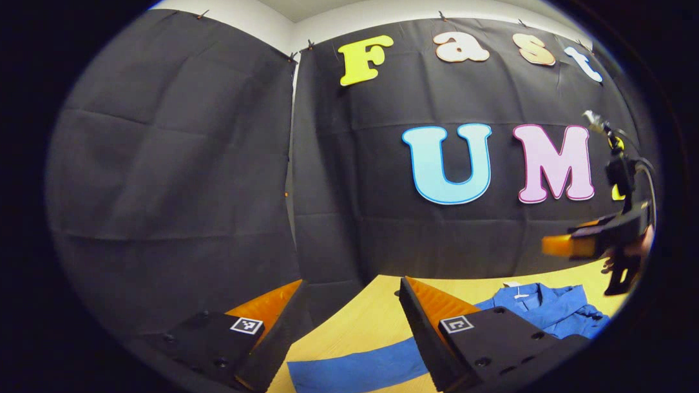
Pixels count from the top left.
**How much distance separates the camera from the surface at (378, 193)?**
Approximately 817 mm.

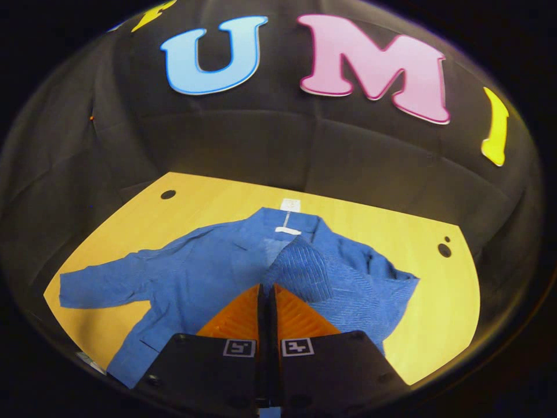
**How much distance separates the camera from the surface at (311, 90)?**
Approximately 332 mm.

